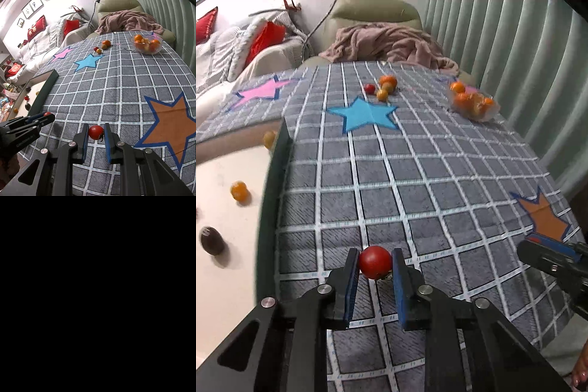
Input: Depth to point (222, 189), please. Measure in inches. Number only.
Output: 6.0
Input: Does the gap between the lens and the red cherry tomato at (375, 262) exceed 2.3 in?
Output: Yes.
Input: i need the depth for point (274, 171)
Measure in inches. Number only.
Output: 6.1
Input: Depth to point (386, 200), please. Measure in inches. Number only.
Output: 7.2
